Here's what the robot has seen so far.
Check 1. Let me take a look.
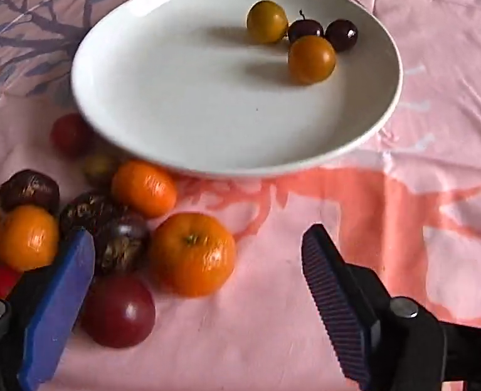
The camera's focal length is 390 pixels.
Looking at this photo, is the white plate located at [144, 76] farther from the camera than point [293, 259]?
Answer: Yes
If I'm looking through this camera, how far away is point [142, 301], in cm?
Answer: 17.6 centimeters
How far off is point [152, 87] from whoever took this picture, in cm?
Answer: 28.9 centimeters
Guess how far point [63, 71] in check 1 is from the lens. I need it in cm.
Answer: 31.5 centimeters
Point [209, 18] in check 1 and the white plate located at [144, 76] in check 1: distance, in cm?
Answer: 9.8 centimeters
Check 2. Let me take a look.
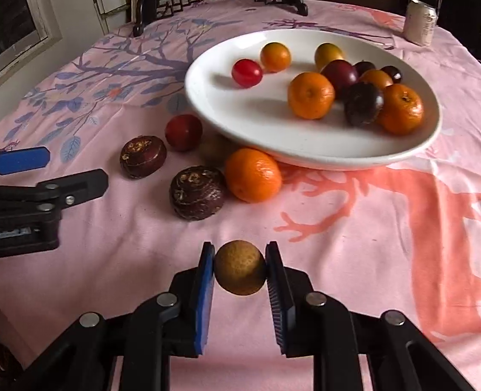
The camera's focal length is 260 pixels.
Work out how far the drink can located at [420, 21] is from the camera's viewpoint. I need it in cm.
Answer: 32.6 centimeters
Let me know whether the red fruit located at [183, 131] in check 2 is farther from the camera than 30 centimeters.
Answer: No
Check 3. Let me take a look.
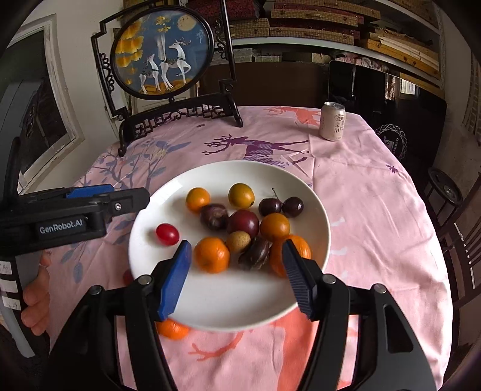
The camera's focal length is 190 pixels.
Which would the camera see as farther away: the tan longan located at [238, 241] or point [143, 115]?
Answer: Point [143, 115]
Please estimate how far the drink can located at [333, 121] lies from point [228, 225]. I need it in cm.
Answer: 35.3 centimeters
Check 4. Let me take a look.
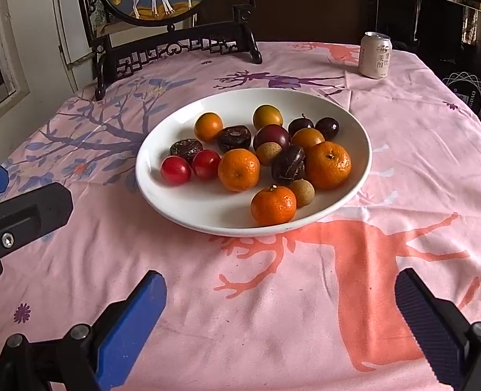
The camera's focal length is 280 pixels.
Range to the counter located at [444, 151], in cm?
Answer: 28.8 centimeters
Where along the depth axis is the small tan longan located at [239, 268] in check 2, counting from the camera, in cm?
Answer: 10.4 centimeters
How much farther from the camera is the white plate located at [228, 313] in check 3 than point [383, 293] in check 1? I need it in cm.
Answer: 7.5 centimeters
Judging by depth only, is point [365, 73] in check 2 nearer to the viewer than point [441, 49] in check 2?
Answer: Yes
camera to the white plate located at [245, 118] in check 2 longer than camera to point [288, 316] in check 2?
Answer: Yes
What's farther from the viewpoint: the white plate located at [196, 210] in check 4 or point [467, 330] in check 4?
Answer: The white plate located at [196, 210] in check 4
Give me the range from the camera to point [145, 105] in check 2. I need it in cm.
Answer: 26.6 centimeters
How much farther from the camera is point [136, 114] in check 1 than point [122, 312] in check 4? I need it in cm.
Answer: 18.8 centimeters
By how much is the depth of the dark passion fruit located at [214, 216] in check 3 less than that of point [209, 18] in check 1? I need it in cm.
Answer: 10.2 centimeters
